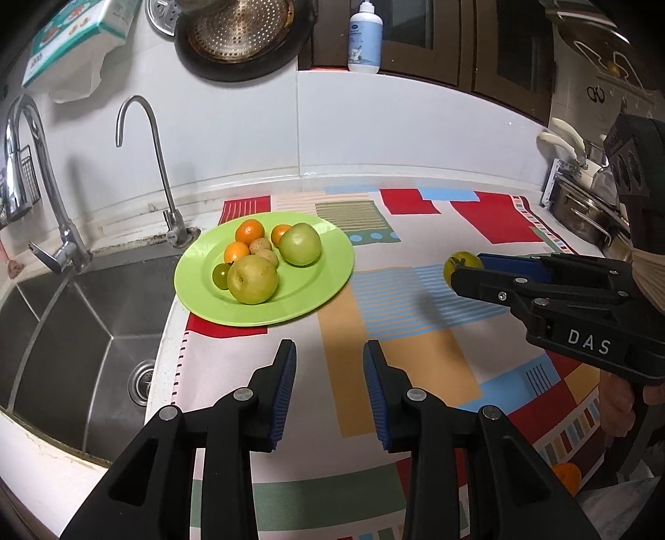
[request] Guess how far the point at (x=343, y=352) is from the lens.
(A) 14.5 cm (B) 21.8 cm
[reply] (B)
[request] How far into the scene is the green tomato seen at (x=459, y=262), counting from the camera?
(A) 30.6 cm (B) 62.8 cm (C) 14.9 cm (D) 7.3 cm
[reply] (C)
[request] which is nearer, the point at (x=121, y=352) or the wall seen at (x=239, y=114)
(A) the wall seen at (x=239, y=114) (B) the point at (x=121, y=352)
[reply] (A)
[request] What's the camera's distance to the point at (x=425, y=249)?
(A) 23.4 cm (B) 34.3 cm (C) 15.9 cm (D) 10.9 cm
[reply] (B)
[request] In this image, is the green plate seen at (x=315, y=299) over 20 cm away from the camera?
(A) Yes (B) No
[reply] (A)
[request] Tell me how far into the scene the point at (x=372, y=312) sits, measured from the camera.
(A) 120.7 cm (B) 55.4 cm (C) 25.4 cm
[reply] (C)
[request] Which one is more distant from the lens: the point at (x=318, y=240) or the point at (x=338, y=191)?
(A) the point at (x=338, y=191) (B) the point at (x=318, y=240)
[reply] (A)
[request] How far is the green plate seen at (x=315, y=299) located from the wall seen at (x=239, y=114)?
(A) 21.2 cm (B) 35.3 cm
[reply] (B)
